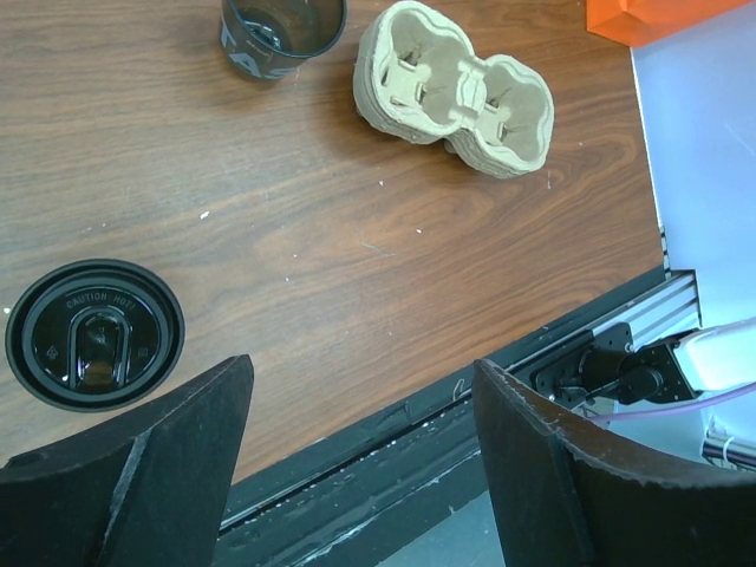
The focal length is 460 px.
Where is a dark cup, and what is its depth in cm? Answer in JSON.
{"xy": [292, 36], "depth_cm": 39.4}
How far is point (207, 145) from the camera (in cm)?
38.2
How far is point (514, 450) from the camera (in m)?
0.10
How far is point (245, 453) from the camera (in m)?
0.40
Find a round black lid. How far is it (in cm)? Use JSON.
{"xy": [96, 331], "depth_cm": 25.6}
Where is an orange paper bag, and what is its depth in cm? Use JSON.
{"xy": [631, 23], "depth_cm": 58.4}
